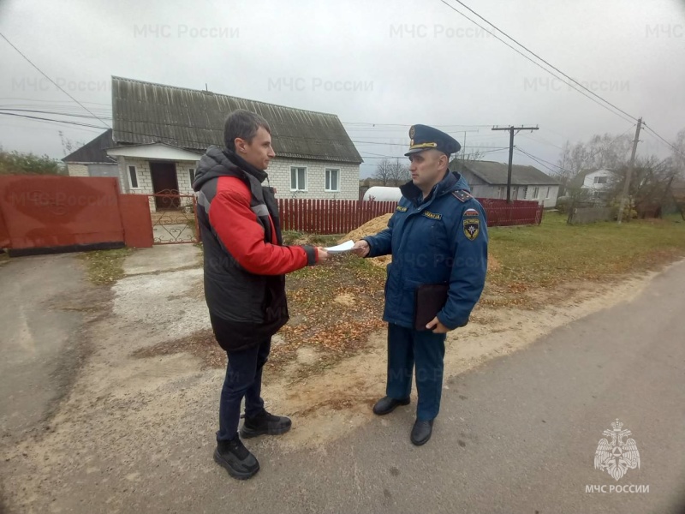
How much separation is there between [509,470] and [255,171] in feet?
8.02

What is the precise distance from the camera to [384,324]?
13.4ft

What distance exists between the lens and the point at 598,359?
3.43 metres

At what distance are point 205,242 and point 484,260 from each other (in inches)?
64.7

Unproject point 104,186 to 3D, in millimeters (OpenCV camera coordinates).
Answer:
(-5516, -1640, 7172)

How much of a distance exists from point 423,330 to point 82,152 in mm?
43438

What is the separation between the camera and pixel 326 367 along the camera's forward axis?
10.1ft

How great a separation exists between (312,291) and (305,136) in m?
14.8

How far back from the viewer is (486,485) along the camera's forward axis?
1899mm

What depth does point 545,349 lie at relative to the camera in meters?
3.60

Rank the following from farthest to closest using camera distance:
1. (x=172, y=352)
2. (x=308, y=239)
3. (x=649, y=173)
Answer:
(x=649, y=173)
(x=308, y=239)
(x=172, y=352)

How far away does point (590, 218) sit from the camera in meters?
19.3

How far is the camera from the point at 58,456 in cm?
201

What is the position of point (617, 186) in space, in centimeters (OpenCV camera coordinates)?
(2097, -538, 2353)

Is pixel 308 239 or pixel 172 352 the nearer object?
pixel 172 352

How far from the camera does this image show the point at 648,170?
22594mm

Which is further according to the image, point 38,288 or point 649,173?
point 649,173

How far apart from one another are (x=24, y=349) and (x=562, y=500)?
16.3 ft

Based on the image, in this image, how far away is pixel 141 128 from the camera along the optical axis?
13.2 m

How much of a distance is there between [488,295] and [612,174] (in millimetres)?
31119

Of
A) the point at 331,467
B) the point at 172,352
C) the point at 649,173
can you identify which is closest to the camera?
the point at 331,467

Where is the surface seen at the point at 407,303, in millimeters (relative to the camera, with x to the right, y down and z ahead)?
(452, 326, 2158)

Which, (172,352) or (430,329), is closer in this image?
(430,329)
